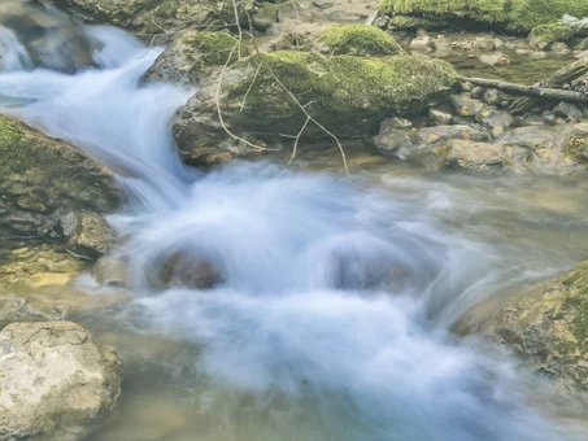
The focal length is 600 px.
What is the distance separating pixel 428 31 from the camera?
1388 cm

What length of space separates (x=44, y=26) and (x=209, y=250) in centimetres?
774

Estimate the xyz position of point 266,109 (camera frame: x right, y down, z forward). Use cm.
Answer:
(-34, -140, 762)

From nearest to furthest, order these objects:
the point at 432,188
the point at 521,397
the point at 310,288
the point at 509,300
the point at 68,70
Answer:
the point at 521,397
the point at 509,300
the point at 310,288
the point at 432,188
the point at 68,70

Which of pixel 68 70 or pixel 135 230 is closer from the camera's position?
pixel 135 230

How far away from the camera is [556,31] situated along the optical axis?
12.5 meters

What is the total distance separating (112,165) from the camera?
294 inches

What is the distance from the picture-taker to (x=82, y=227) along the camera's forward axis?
606cm

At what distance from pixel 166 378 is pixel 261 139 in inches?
163

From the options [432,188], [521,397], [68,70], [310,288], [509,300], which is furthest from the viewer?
[68,70]

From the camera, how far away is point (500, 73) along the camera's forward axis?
10.7 metres

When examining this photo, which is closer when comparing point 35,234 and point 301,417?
point 301,417

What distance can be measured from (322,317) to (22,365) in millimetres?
2546

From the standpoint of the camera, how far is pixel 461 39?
13.3 metres

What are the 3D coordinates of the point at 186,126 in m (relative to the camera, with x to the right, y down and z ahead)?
(-1.39, -1.21, 7.78)

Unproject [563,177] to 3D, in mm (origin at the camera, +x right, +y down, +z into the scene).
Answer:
(3275, -527, 7245)

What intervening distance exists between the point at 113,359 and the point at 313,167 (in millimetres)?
4234

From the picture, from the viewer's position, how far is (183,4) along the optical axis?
1334cm

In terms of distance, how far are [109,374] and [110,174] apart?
129 inches

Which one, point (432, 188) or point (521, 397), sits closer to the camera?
point (521, 397)

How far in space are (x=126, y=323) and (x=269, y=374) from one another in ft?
4.55

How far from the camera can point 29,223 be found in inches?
244

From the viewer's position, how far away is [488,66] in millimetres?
11208
